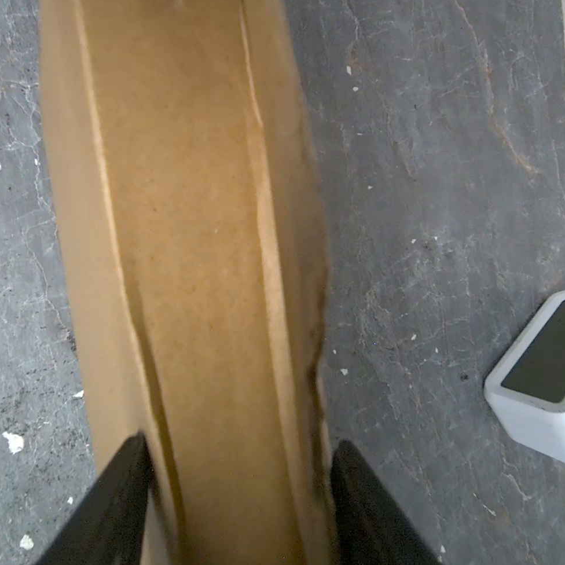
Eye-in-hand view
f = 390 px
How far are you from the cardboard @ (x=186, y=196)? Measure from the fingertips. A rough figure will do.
Approximately 6 centimetres

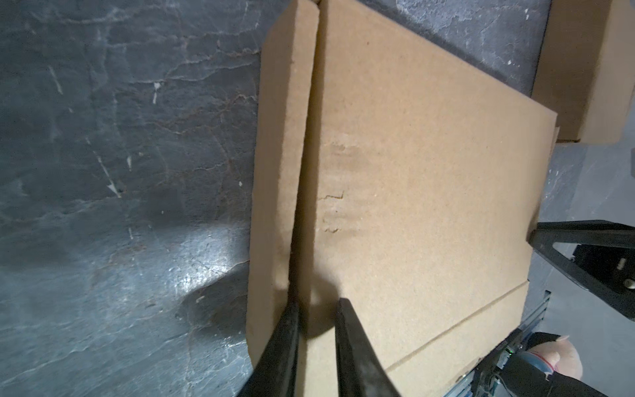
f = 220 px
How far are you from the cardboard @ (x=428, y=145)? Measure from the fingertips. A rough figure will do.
Approximately 9 centimetres

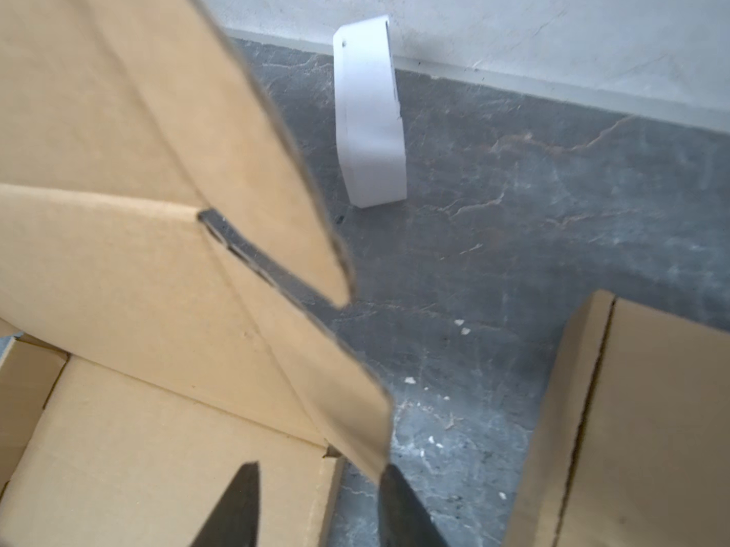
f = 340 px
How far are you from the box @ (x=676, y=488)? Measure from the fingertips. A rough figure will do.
Approximately 17 centimetres

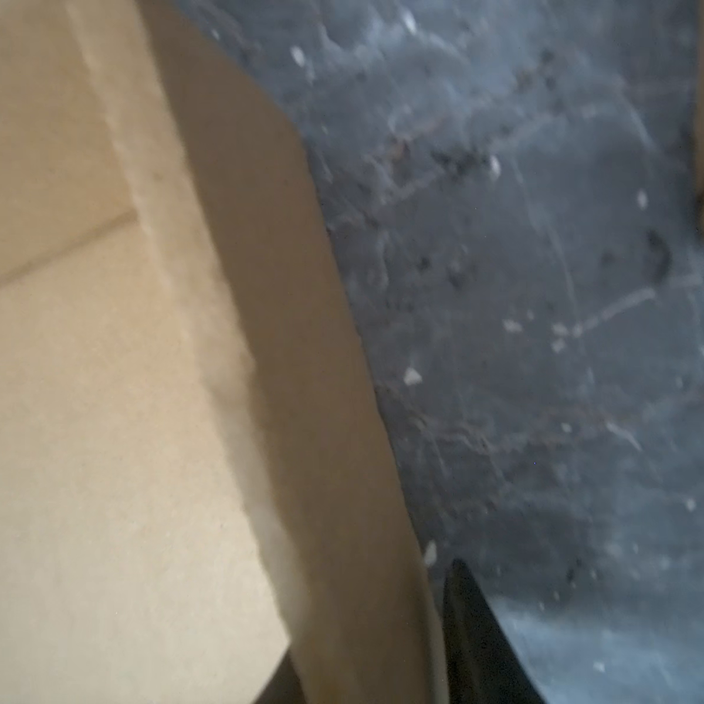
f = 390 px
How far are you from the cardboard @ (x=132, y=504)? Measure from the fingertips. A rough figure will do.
Approximately 8 centimetres

